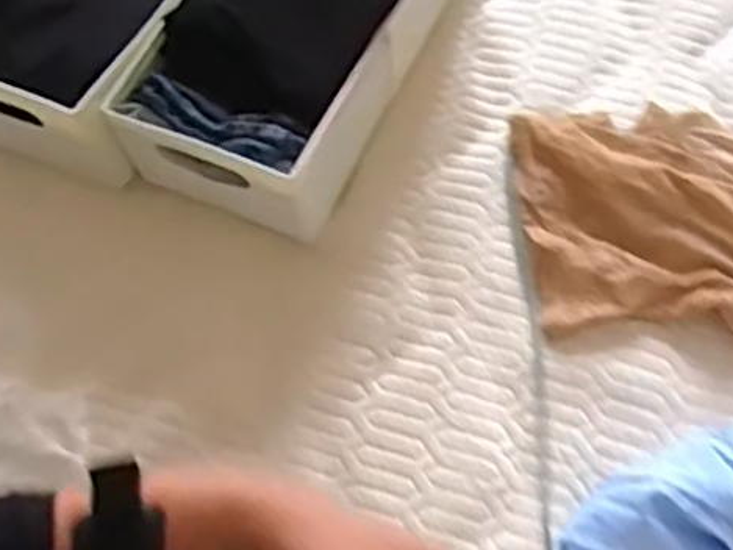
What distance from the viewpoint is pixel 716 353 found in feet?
2.738

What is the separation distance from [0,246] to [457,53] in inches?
19.72

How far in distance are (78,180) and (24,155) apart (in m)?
0.056

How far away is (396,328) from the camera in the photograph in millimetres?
884

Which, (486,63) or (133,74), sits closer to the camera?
(133,74)

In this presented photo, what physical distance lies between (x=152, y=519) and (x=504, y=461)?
0.476 meters

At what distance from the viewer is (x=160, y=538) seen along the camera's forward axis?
0.406m

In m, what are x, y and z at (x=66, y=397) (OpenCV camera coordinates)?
(-0.261, 0.106, 0.842)

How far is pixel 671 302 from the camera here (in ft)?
2.763

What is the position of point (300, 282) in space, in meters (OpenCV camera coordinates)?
(-0.064, 0.006, 0.936)

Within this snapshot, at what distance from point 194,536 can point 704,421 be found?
1.806 ft

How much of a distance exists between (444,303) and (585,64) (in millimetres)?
305

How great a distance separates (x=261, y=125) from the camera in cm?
83.8

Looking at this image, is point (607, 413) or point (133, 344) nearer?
point (607, 413)

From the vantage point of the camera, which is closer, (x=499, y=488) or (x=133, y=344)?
(x=499, y=488)

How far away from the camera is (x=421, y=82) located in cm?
96.6

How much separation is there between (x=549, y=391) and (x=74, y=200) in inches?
19.49

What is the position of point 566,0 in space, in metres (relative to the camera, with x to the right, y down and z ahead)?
(0.221, -0.302, 1.007)

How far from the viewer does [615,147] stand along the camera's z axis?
0.897 metres

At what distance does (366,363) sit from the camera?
878mm

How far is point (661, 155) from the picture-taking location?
890mm
